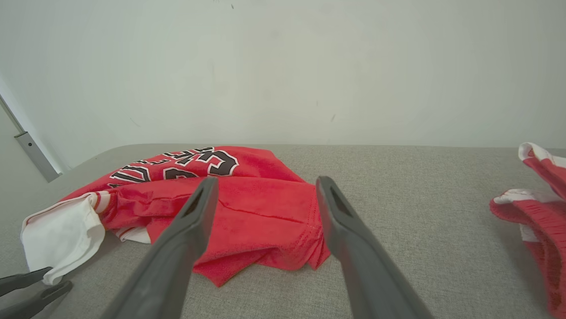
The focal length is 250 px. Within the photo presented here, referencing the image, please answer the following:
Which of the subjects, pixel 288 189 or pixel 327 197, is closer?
pixel 327 197

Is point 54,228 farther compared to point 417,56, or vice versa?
point 417,56

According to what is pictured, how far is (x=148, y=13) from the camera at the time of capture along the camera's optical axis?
526 millimetres

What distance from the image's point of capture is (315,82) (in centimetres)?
50.7

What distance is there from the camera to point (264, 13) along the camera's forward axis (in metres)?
0.466

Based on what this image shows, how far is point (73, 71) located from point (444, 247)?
3.061ft

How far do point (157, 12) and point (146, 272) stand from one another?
2.057 feet

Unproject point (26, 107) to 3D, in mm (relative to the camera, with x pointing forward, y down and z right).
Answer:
(805, -187, -916)

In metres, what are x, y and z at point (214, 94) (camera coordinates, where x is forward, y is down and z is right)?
(0.581, -0.155, -0.165)

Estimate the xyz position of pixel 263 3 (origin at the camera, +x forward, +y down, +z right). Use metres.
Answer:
(0.458, -0.296, -0.036)

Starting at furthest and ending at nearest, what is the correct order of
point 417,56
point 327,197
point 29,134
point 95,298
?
point 29,134 > point 417,56 > point 95,298 > point 327,197

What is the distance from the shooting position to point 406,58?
1.455ft

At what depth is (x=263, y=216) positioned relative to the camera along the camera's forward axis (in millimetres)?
225

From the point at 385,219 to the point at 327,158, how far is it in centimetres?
14.4

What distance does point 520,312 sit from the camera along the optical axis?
168mm

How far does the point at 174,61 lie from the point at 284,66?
0.880ft

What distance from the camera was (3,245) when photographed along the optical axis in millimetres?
317

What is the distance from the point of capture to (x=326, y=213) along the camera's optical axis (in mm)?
91

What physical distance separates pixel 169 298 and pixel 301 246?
0.518 ft

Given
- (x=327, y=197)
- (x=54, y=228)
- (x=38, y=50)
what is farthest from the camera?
(x=38, y=50)

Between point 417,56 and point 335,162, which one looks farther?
point 417,56

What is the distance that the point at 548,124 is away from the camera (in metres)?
0.430

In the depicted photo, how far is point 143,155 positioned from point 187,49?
0.843 ft
